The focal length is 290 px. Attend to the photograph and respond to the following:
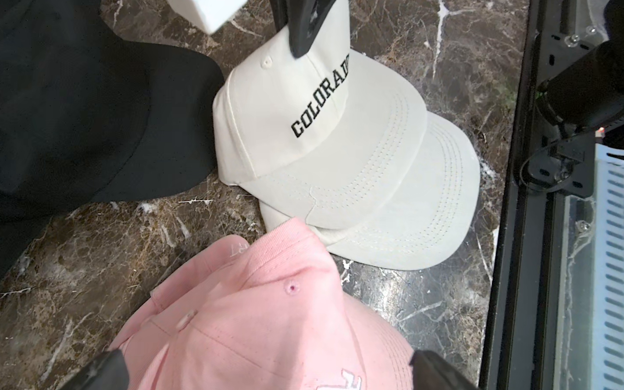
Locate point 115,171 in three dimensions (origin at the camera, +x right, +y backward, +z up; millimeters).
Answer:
(-182, -246, 20)

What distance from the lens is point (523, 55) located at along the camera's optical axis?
418mm

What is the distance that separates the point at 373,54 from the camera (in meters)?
0.374

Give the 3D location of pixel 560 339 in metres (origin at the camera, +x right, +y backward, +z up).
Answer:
(0.226, -0.312, -0.126)

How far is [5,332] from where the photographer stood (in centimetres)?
21.7

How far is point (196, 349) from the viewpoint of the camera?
0.138m

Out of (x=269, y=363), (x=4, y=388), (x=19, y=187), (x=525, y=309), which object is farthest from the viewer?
(x=525, y=309)

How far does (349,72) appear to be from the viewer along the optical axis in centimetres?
31.8

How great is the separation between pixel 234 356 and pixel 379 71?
289mm

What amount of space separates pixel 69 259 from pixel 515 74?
0.535 m

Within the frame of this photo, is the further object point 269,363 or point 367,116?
point 367,116

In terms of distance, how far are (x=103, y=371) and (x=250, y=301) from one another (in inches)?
3.15

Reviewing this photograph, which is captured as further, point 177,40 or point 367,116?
point 177,40

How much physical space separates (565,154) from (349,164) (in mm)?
238

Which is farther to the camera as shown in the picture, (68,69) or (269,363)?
(68,69)

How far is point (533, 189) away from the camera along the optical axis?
1.164 ft

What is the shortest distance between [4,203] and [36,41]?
0.120 meters

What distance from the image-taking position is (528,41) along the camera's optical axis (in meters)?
0.423

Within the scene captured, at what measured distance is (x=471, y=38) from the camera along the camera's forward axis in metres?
0.409

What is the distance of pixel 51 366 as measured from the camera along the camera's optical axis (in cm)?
21.8

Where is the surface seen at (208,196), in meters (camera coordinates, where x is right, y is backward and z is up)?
(-0.106, -0.286, -0.002)

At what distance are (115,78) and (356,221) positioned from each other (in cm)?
24.8

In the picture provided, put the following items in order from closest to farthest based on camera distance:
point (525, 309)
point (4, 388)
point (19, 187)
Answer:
point (19, 187)
point (4, 388)
point (525, 309)
